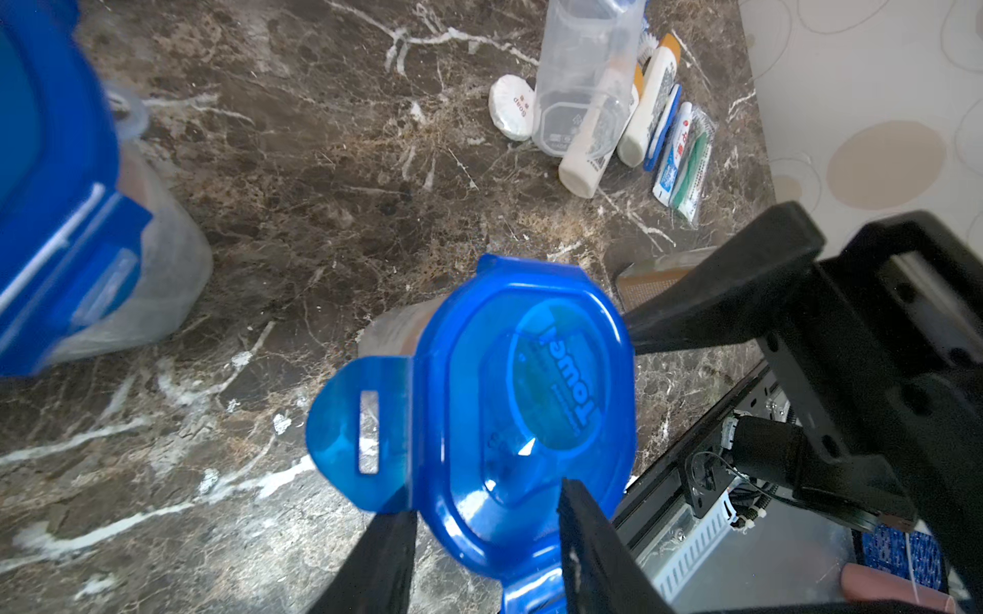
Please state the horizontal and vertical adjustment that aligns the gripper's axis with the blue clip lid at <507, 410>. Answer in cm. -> right by 0.5, up by 2.1
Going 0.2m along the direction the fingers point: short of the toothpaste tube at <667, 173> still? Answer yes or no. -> yes
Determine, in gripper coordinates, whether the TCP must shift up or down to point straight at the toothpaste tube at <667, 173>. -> up
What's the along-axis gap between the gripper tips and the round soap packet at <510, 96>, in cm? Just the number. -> 24.4
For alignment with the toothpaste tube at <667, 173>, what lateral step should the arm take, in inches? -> right by 7.5
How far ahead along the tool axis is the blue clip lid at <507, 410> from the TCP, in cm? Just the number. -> 1.0
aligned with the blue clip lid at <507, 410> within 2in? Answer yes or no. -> yes
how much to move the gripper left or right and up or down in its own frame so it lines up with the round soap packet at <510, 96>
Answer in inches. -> right by 0.7, up by 4.1
